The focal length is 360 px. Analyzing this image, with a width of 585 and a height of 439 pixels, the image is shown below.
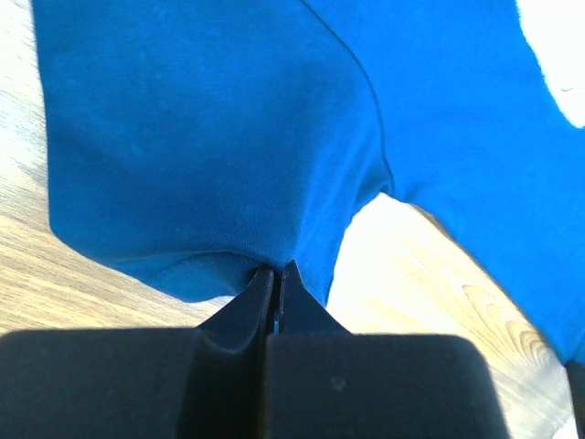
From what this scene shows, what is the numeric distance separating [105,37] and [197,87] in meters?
0.037

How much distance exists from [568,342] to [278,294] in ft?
1.327

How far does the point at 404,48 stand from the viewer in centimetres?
17.7

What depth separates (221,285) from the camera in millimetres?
173

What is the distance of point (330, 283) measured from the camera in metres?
0.221

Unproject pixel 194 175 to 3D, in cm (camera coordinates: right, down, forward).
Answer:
(-4.5, -2.2, 16.1)

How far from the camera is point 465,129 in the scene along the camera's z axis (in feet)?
0.703

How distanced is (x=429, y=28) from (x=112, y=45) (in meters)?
0.145

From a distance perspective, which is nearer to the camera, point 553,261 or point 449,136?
point 449,136

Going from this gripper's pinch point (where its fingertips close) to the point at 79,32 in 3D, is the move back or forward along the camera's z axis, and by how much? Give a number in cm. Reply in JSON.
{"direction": "back", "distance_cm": 2.0}

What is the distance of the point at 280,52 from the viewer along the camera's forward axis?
6.12 inches

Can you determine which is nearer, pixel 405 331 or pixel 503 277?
pixel 405 331

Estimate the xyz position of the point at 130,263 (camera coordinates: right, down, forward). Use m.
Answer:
(-0.076, 0.019, 0.165)

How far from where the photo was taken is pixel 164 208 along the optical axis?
6.26 inches

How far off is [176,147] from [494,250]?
0.814ft

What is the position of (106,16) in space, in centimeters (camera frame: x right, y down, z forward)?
(-6.9, -7.6, 12.9)

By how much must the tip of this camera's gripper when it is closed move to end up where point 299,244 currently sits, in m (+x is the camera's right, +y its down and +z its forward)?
(0.009, -0.009, 0.025)

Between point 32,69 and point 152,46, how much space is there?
0.044 metres

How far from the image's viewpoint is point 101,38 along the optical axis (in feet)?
0.431

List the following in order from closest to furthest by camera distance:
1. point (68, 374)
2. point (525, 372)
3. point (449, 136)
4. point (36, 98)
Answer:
point (68, 374)
point (36, 98)
point (449, 136)
point (525, 372)

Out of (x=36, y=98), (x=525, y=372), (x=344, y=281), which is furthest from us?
(x=525, y=372)

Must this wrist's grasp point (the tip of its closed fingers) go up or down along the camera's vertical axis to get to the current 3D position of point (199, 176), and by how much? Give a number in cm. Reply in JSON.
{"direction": "up", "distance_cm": 4.0}

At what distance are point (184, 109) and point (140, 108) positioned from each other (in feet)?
0.057

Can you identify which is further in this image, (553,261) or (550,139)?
(553,261)

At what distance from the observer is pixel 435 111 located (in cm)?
20.0

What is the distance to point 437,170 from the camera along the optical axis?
0.220 meters

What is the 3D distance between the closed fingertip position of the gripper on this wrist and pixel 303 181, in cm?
4.8
